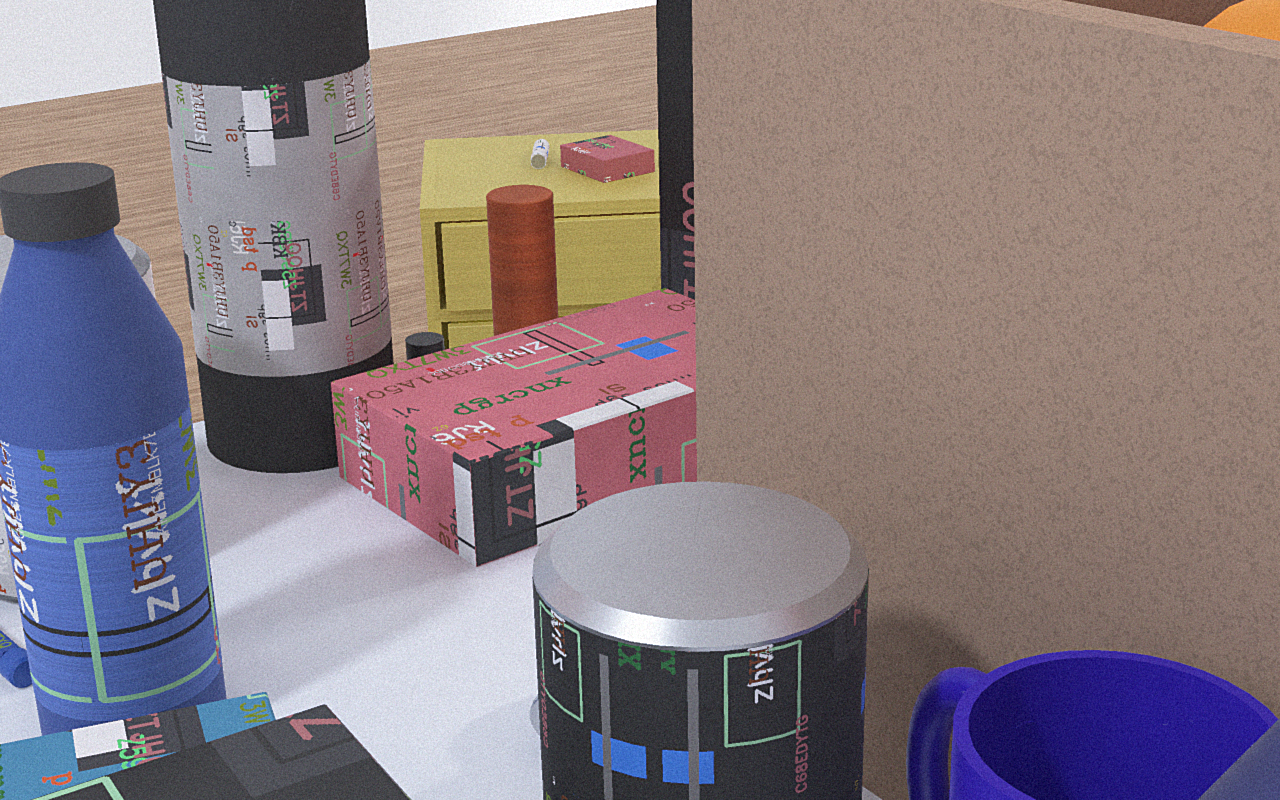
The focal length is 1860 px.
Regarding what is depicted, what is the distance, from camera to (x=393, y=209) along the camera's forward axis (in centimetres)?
397.7

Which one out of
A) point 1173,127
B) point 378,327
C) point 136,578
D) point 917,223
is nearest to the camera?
point 1173,127

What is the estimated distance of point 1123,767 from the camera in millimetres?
403

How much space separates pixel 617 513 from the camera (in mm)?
424

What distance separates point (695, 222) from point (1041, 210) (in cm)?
13.0

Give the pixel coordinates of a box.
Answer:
(526, 424)

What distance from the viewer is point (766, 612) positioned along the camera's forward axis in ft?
1.247

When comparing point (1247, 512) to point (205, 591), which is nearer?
point (1247, 512)

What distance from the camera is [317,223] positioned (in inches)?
26.64

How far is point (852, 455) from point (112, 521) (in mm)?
199

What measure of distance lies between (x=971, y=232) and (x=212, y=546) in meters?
0.335

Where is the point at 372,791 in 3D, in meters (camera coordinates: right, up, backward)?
(-0.054, -0.079, -0.377)

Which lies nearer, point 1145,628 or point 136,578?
point 1145,628

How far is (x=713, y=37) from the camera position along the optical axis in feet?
1.591

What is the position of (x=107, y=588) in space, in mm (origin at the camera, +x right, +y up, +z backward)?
(-146, -52, -508)

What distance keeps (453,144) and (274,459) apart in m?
1.538

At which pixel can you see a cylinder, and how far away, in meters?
(522,256), 0.774 meters

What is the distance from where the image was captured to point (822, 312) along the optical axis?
476mm

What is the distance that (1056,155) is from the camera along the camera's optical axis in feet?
1.303
